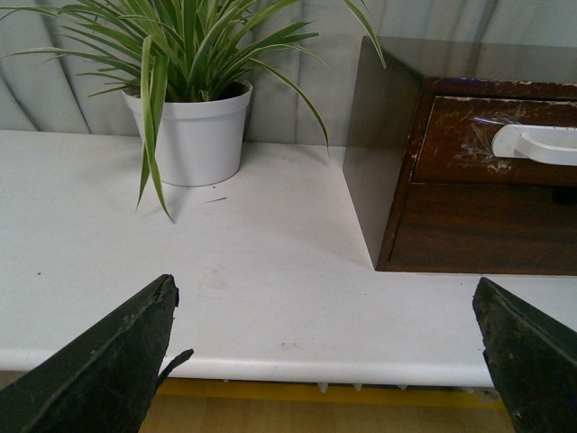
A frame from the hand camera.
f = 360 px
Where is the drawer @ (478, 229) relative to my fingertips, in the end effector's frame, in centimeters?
Right 18.8 cm; down 12.7 cm; forward 24.0 cm.
